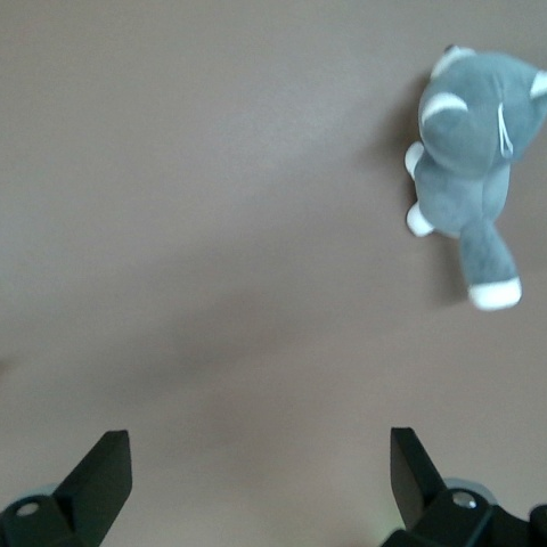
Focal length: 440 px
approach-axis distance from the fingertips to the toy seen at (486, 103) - 25 cm
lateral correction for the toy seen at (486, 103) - Right
